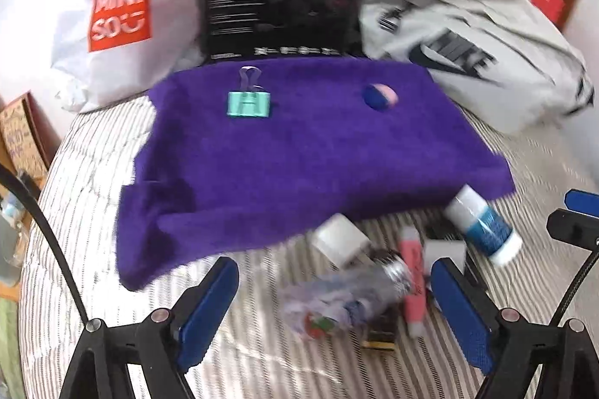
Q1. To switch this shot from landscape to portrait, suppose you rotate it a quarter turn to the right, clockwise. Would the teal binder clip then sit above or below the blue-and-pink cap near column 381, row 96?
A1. Above.

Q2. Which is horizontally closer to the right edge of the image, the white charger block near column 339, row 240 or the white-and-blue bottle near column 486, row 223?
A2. The white-and-blue bottle.

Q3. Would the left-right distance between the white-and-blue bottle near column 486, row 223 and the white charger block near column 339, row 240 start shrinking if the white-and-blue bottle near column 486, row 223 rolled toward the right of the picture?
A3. No.

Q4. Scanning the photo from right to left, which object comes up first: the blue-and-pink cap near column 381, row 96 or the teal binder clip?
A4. The blue-and-pink cap.

